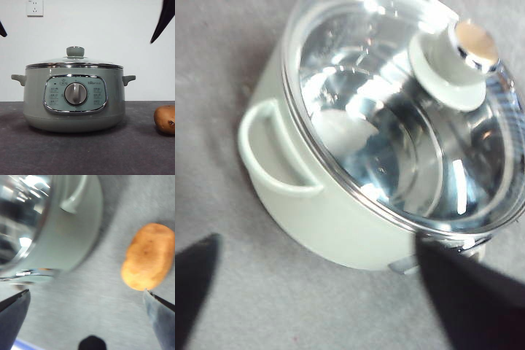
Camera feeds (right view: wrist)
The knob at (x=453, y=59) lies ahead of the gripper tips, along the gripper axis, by 110 millimetres.
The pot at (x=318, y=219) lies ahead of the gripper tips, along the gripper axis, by 102 millimetres.
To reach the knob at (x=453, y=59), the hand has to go right.
